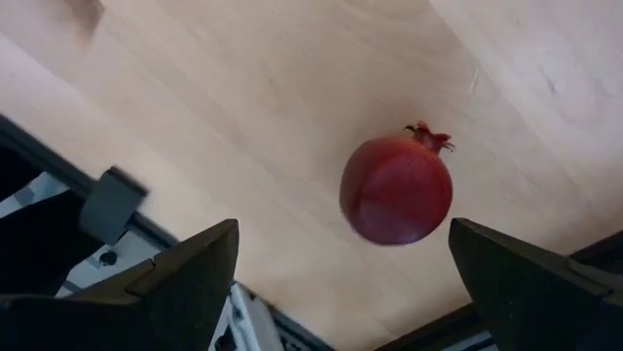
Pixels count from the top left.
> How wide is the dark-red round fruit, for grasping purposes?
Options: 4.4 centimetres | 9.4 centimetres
4.4 centimetres
